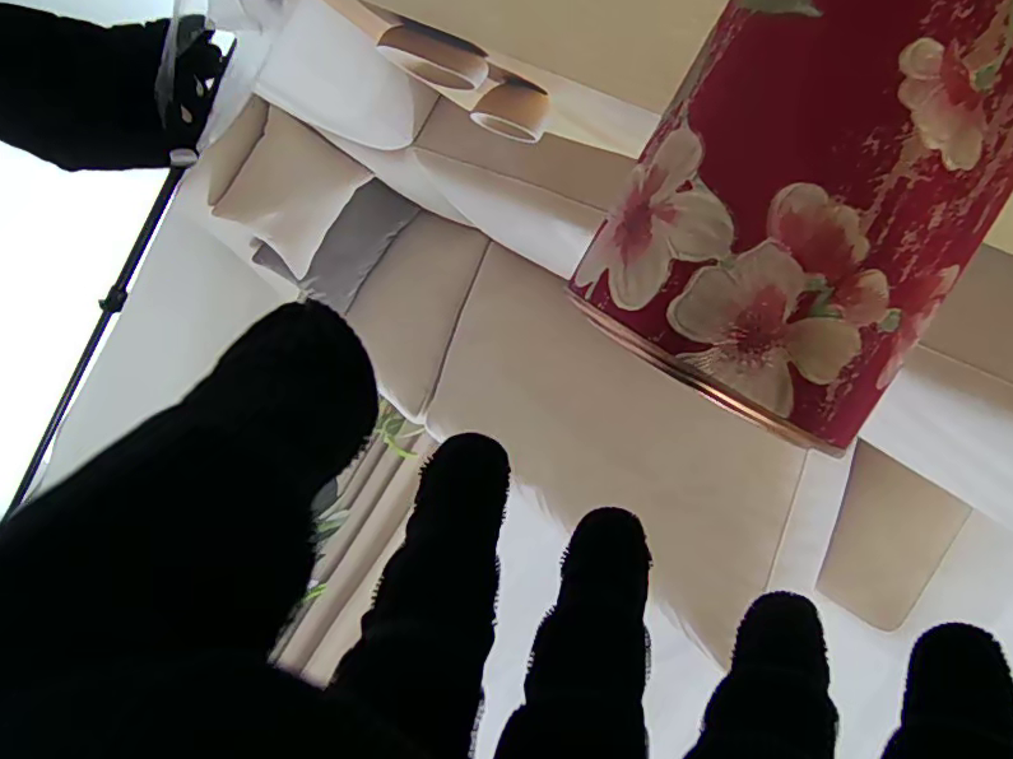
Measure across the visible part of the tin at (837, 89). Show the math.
True span ≈ 9.2 cm
Edge pixels: (720, 16), (1009, 196)
Span in the image = sqrt((1009 - 720)^2 + (196 - 16)^2) = 340 px
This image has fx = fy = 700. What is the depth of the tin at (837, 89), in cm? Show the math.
Distance = focal length * true span / span in the image = 700 * 9.2 / 340 = 18.9 cm
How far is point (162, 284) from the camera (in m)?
1.019
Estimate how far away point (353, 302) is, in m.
0.856
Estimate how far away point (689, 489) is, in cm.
60.6
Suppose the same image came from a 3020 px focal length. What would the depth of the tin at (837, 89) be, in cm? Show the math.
Distance = focal length * true span / span in the image = 3020 * 9.2 / 340 = 81.7 cm
